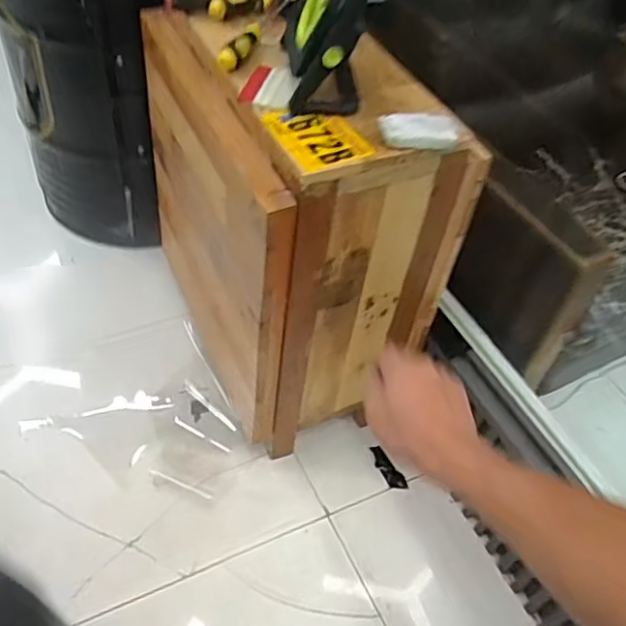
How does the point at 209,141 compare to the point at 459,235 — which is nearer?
the point at 209,141

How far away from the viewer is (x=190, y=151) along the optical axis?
1107 mm

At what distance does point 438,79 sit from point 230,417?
836mm

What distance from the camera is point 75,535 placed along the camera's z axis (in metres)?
1.18

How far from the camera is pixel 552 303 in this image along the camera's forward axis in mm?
1226

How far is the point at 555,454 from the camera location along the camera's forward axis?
3.513 feet

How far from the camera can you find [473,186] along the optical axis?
3.166ft

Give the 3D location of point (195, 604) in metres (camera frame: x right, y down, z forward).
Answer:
(-0.213, 0.528, 1.152)

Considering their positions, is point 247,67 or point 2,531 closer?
point 247,67

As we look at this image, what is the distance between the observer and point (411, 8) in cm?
128.4

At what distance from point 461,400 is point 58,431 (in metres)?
1.05

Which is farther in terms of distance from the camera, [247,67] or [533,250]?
[533,250]

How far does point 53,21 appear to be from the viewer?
1270mm

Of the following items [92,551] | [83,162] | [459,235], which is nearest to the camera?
[459,235]

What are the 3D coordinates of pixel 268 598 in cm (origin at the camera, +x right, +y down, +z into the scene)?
(-8.2, 52.5, 117.4)

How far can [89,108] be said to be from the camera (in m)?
1.39

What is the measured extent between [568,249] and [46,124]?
1.20 m

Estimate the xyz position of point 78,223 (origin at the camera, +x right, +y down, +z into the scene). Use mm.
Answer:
(-631, -240, 1685)

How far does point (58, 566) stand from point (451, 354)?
825 mm

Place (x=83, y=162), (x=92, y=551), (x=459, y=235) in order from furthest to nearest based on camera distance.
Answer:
(x=83, y=162)
(x=92, y=551)
(x=459, y=235)

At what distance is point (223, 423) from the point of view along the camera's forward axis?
54.02 inches

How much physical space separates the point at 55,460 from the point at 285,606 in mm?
550

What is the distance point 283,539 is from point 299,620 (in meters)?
0.15
